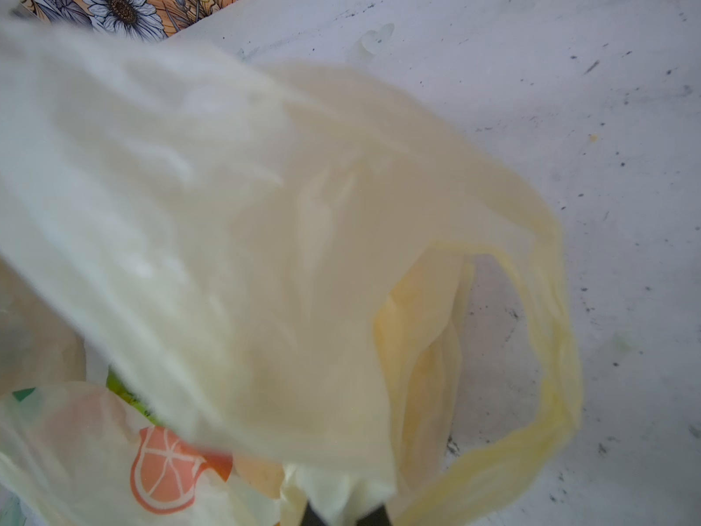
The z-distance from the camera to the spot at column 580, row 479 is 13.4 centimeters.
The spot at column 542, row 104 has a depth from the camera of 20.4 centimeters.
distance from the spot at column 618, row 35 to the spot at column 348, row 510 is roughly 28.7 centimeters
By my estimate, the spot at column 618, row 35 is 20.0 centimeters from the camera.
Out of the spot at column 348, row 510 and the spot at column 443, row 436, the one further from the camera is the spot at column 443, row 436.
